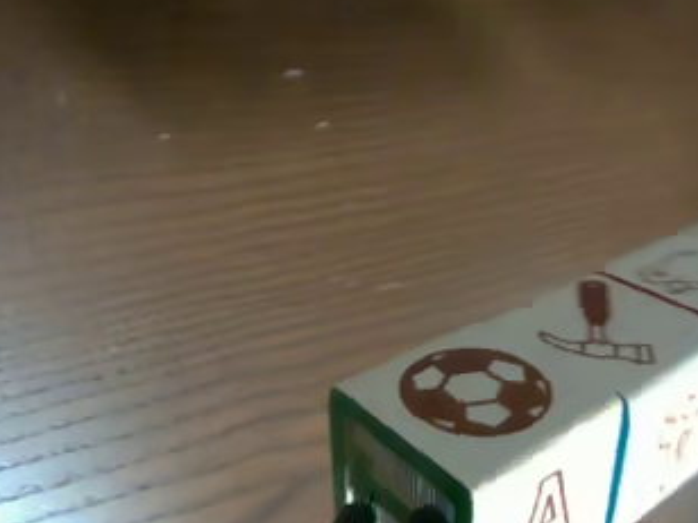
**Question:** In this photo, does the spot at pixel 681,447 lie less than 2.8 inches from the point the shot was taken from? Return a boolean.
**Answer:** false

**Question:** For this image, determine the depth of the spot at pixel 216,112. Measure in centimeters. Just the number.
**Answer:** 20.7

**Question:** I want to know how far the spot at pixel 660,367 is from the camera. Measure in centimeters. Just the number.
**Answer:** 10.5

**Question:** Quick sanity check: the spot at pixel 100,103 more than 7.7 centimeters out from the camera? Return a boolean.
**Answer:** true

